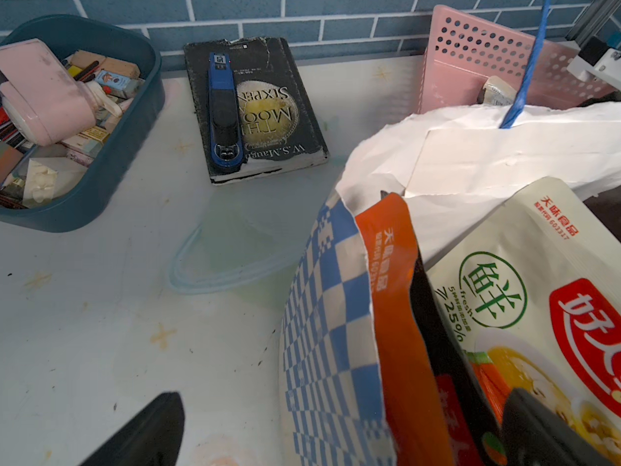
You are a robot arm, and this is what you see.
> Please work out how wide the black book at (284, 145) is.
about 0.145 meters
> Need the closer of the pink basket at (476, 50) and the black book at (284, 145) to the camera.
the black book
